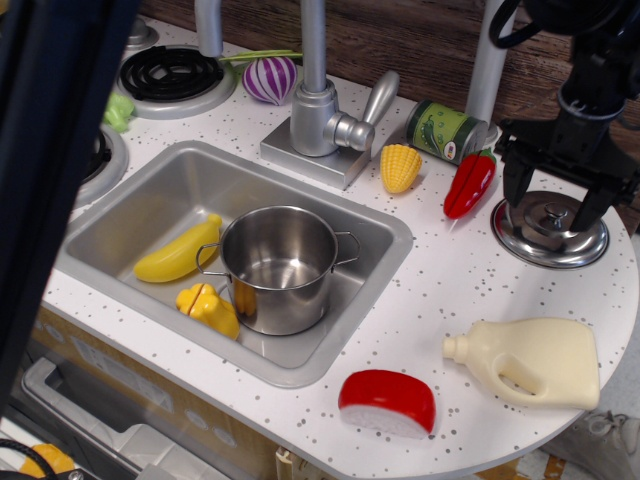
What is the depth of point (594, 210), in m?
0.432
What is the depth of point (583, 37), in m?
0.369
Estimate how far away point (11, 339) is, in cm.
17.6
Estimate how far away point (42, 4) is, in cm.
13.4
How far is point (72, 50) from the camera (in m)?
0.140
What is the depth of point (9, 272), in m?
0.163
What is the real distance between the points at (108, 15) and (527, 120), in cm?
36.1
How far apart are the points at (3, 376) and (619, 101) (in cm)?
36.9
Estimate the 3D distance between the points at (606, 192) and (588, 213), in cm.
2.5
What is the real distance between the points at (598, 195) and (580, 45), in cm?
10.6
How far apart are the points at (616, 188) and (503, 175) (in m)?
0.078
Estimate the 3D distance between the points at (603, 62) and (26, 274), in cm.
32.9
